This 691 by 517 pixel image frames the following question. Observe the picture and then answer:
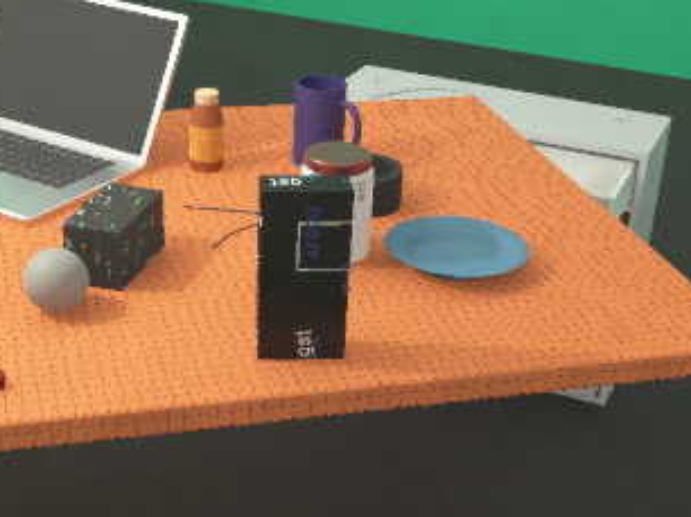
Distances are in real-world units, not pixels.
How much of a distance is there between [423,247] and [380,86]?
3.467 ft

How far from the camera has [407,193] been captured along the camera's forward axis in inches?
65.85

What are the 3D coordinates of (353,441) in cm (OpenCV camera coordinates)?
(1.4, 33.0, 231.2)

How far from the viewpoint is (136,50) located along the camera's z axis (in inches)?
67.21

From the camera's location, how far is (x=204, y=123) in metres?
1.669

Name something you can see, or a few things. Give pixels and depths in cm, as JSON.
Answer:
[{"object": "bottle", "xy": [206, 132], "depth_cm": 167.4}, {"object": "mug", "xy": [321, 114], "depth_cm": 169.3}, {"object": "ball", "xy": [55, 281], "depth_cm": 128.9}]

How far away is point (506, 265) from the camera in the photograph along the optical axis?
1464 millimetres

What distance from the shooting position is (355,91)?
248.8 centimetres

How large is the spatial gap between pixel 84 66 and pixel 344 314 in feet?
2.224

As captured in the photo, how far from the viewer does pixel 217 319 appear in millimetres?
1334

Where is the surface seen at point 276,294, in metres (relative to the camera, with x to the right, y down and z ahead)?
(-0.066, 0.035, 1.232)

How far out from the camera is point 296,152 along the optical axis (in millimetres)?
1731

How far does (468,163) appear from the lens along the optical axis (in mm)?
1780
